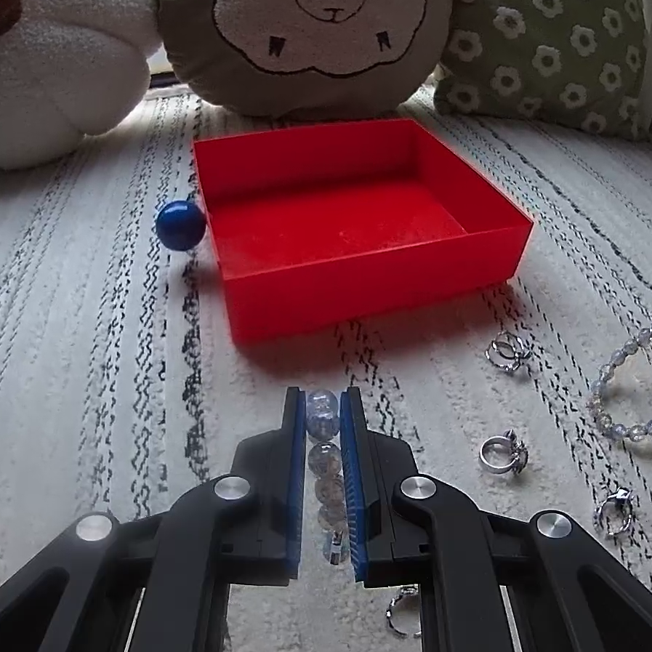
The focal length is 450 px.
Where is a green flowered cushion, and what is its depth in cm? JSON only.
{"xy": [546, 38], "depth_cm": 46.4}
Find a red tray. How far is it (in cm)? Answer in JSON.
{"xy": [336, 222], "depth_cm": 34.3}
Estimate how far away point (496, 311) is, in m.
0.278
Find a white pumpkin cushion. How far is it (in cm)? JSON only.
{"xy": [38, 41], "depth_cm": 33.9}
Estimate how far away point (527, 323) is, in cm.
27.1
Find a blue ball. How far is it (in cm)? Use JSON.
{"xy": [179, 224], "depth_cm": 27.3}
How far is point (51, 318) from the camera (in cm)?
26.7
